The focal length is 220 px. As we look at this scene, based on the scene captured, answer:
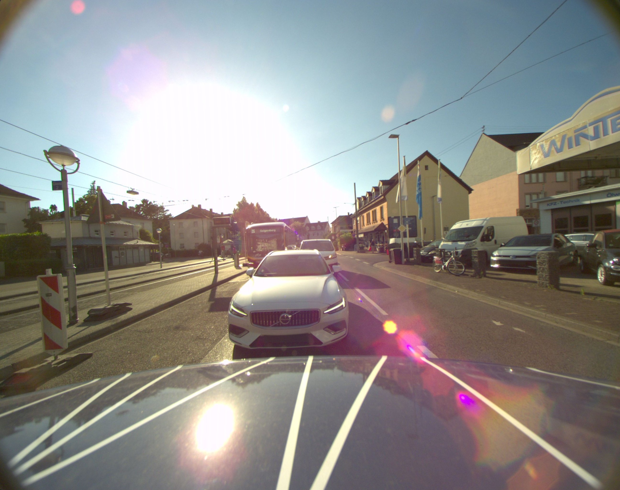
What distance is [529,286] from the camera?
22.6ft

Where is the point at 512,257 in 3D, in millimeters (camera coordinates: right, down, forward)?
(7822, 399, 8446)

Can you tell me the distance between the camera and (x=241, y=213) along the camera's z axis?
54674 millimetres

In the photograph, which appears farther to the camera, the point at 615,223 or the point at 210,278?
the point at 615,223

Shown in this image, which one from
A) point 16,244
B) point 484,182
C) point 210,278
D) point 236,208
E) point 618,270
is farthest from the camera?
point 236,208

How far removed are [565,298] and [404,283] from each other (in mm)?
4420

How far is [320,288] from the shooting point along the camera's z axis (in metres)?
3.77

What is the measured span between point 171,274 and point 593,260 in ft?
67.0

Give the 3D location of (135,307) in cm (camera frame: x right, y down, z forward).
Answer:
(-509, 173, 632)

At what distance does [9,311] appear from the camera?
6.82 meters

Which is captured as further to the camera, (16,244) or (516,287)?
(16,244)

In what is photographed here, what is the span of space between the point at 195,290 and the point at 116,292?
14.2 ft

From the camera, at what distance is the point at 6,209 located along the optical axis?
29423mm

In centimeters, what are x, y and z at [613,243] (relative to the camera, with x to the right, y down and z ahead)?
(846, -10, 610)

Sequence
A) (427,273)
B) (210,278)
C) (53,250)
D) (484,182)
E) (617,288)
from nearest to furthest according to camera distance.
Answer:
(617,288) → (427,273) → (210,278) → (53,250) → (484,182)

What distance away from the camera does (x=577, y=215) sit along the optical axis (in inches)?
584

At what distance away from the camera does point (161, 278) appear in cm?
1321

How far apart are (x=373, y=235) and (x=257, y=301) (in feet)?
111

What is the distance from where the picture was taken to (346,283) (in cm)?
925

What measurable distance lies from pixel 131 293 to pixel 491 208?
43653 millimetres

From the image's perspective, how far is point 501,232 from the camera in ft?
35.8

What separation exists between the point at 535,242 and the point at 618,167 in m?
3.70

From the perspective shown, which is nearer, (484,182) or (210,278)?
(210,278)
